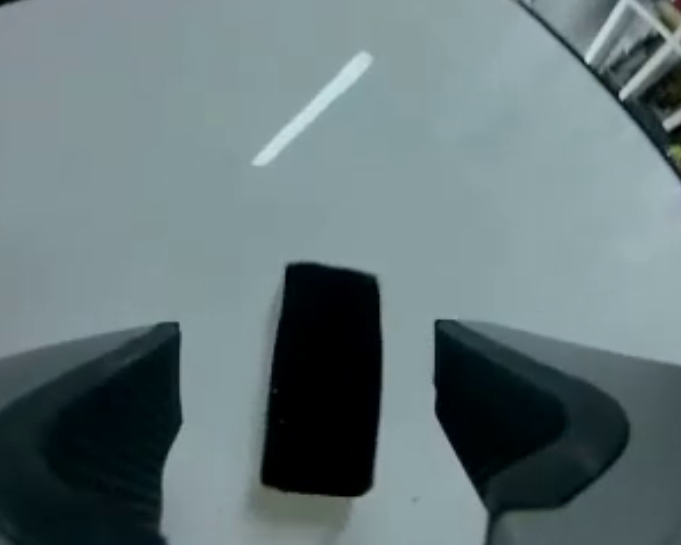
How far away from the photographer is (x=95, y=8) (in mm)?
218

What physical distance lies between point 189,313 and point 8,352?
0.357 feet

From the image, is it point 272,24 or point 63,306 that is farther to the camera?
point 272,24

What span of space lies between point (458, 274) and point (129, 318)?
206 millimetres

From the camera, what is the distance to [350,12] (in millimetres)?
296

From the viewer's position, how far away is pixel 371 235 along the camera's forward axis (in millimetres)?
231

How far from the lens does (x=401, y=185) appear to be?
248mm

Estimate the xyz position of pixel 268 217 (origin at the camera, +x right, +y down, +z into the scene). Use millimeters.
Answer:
(-46, -34, 215)

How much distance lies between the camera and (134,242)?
0.189m

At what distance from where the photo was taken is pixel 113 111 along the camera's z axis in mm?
203

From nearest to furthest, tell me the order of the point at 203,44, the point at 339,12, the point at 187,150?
the point at 187,150 < the point at 203,44 < the point at 339,12

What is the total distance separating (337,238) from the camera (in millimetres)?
224

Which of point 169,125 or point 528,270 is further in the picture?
point 528,270

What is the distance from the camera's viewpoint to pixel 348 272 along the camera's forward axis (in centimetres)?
21.3

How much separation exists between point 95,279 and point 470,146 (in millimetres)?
296

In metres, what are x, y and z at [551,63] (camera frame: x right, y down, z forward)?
(0.288, -0.255, 0.366)

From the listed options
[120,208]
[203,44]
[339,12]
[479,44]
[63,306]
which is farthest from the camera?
[479,44]

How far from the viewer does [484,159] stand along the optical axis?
277 millimetres

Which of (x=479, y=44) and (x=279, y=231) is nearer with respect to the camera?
(x=279, y=231)

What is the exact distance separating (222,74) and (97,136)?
0.109 metres

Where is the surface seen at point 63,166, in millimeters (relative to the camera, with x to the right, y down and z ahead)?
(-185, -59, 184)

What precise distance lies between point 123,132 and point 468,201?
262mm

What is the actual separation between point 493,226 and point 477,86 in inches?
6.30
